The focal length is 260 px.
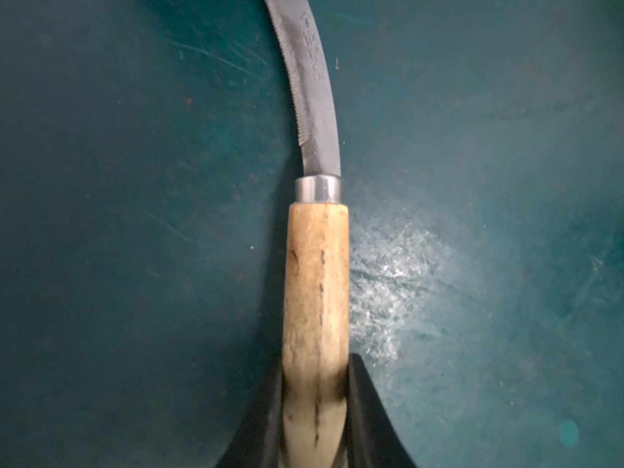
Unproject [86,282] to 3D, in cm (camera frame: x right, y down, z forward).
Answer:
(-7.2, 1.4, 8.5)

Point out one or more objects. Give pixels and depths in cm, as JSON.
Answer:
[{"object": "held sickle", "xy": [314, 279], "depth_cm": 7.7}]

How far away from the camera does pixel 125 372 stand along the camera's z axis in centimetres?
8.7

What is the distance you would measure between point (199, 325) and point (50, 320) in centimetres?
4.4

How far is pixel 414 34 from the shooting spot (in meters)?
0.103

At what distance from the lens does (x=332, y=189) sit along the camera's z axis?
0.274ft

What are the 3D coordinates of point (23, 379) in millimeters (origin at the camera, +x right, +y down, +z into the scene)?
(-89, 42, 82)

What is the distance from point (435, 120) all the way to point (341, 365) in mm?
94

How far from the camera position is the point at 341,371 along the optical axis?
0.253 ft

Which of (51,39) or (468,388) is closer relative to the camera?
(51,39)

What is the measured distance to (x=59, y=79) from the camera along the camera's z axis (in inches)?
3.22

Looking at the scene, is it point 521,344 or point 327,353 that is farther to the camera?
point 521,344

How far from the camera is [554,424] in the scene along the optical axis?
11.9cm

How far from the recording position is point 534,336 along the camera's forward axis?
4.56 inches

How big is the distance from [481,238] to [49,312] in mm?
157

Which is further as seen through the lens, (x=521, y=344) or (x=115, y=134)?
(x=521, y=344)

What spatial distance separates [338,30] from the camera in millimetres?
97

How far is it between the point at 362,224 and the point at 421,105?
0.168 feet
